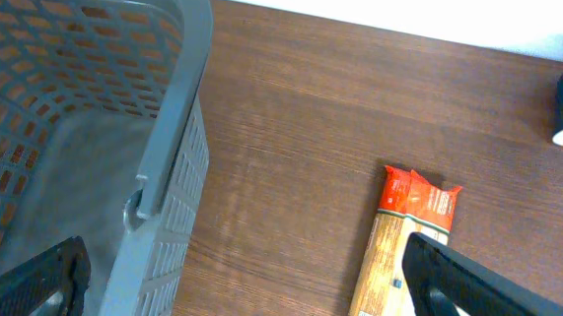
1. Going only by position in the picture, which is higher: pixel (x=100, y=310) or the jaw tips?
The jaw tips
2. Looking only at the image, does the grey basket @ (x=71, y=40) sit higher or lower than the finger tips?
Higher
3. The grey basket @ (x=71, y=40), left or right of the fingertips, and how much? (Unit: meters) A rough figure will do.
0.18 m to the left
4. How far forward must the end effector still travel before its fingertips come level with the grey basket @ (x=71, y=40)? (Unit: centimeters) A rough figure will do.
About 26 cm
